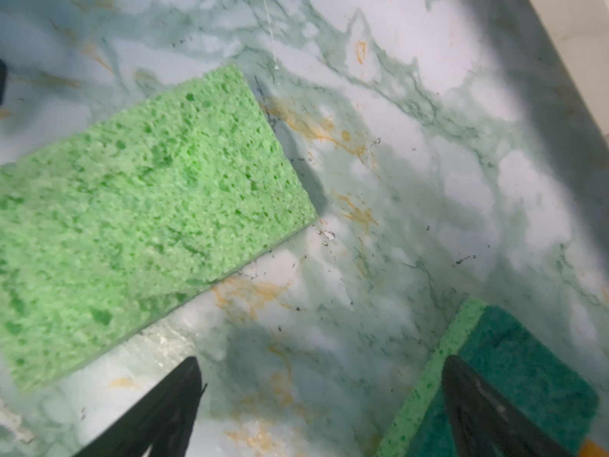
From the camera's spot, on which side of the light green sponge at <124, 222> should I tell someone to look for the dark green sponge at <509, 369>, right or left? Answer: right
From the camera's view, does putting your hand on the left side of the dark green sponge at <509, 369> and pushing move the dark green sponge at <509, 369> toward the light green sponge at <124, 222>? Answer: no
